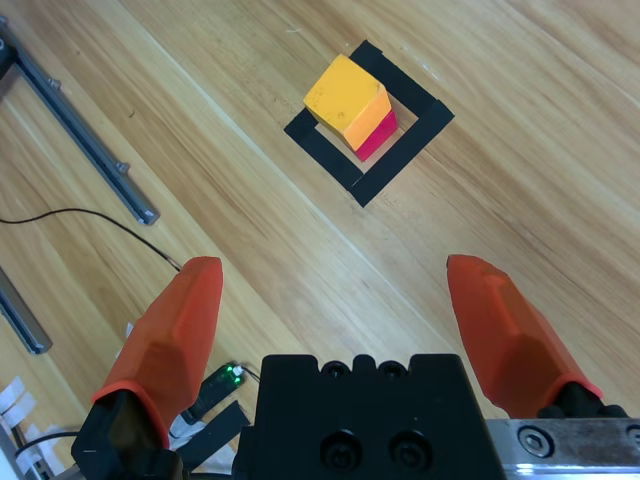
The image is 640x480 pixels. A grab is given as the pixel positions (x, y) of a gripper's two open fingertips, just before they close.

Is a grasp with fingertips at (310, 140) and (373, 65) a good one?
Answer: Yes

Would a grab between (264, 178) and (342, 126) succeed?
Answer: No

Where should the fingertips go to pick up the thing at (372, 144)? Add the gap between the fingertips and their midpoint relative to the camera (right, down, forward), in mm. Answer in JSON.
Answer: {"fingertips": [[312, 156], [402, 71]], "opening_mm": 86, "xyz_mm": [26, -95, 280]}

